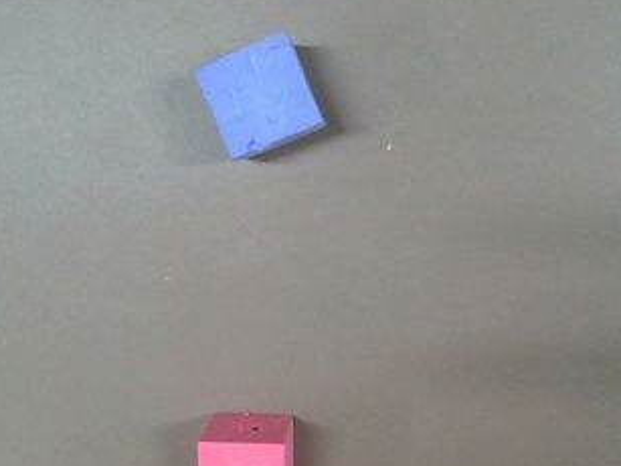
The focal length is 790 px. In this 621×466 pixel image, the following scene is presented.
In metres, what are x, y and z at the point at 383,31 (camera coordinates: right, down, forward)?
(0.049, -0.133, 0.544)

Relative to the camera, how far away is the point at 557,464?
0.565 meters

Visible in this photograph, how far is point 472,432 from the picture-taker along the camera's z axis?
567 millimetres

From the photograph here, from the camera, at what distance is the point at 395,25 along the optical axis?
1.784 feet

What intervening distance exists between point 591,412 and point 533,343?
7.0 cm

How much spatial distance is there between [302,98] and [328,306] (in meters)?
0.153

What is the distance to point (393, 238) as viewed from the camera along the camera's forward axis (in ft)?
1.828

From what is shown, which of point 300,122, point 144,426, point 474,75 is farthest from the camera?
point 144,426

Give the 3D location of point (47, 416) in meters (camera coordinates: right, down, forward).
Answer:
(-0.197, 0.138, 0.586)

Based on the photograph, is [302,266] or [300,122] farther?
[302,266]

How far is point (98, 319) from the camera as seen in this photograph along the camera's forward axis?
576 mm

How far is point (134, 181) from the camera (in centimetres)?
56.5

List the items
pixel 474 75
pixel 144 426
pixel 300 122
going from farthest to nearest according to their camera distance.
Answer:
pixel 144 426
pixel 474 75
pixel 300 122

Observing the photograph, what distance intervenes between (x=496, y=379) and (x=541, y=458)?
0.235 feet

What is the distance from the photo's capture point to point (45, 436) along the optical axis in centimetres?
58.8

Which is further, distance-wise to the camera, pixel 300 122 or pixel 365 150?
pixel 365 150

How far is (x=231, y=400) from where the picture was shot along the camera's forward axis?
576 mm

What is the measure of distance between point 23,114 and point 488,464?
0.417 m

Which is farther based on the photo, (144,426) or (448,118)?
(144,426)

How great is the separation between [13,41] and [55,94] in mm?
43

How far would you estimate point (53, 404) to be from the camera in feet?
1.919

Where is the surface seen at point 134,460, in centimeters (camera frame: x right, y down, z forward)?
(-13.4, 17.3, 58.5)

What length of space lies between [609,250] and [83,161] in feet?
1.230
